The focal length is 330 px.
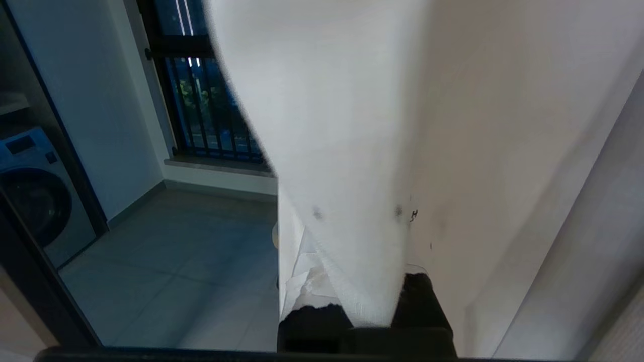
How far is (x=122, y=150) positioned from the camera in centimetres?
216.1

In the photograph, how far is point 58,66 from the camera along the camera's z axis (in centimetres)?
171.3

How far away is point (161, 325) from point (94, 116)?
1310 millimetres

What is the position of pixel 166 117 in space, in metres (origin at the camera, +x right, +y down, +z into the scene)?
(-1.171, -0.483, 2.381)

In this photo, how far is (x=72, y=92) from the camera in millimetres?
1802

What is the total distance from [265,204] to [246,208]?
0.13m

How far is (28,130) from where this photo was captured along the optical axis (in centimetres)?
161.6

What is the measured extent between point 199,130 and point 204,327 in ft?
4.70

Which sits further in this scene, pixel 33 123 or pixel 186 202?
pixel 186 202

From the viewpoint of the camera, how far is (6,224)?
762 mm

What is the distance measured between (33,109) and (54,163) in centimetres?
29.2

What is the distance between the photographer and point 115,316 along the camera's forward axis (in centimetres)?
160.9

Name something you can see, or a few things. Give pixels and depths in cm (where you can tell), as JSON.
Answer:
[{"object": "fabric", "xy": [352, 125]}, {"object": "washing machine", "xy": [30, 186], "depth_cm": 163.3}]

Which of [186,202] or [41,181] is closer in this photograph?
[41,181]

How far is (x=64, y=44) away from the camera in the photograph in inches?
68.07

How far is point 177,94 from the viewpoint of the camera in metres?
2.28

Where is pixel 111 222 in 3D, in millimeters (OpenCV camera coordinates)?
(-1431, 270, 2144)
